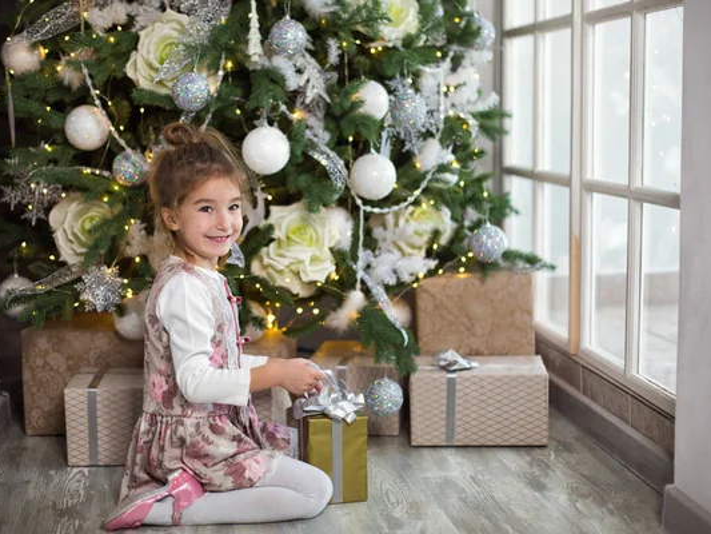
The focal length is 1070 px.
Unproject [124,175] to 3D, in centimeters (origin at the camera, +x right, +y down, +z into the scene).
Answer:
(-68, -27, 313)

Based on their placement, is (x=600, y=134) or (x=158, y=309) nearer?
(x=158, y=309)

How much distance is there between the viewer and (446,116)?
3.48 metres

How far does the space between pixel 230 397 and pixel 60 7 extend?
1385 millimetres

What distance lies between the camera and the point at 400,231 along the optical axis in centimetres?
339

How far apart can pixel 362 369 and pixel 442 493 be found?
23.1 inches

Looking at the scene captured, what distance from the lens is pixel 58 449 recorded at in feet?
10.7

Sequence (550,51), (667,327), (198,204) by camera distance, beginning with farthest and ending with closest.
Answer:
(667,327), (550,51), (198,204)

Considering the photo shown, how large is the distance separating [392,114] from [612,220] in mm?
796

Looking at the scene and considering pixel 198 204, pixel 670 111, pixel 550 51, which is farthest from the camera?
pixel 550 51

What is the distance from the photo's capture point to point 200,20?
10.3 ft

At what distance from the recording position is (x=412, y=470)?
9.97 ft

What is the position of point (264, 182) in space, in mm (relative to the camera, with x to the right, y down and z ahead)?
(-280, -262, 3307)

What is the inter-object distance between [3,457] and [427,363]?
1309 mm

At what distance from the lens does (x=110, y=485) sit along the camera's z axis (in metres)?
2.95

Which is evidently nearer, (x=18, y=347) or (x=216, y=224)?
(x=216, y=224)

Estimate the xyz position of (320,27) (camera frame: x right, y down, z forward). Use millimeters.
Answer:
(-104, -720, 3216)

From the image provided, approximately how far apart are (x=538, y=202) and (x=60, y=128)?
1647 millimetres

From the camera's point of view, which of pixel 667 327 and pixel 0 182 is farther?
pixel 667 327

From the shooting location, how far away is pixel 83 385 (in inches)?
123

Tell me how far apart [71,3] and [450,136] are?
1242mm

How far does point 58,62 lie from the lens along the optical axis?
129 inches

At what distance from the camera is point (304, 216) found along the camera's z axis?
10.5 ft
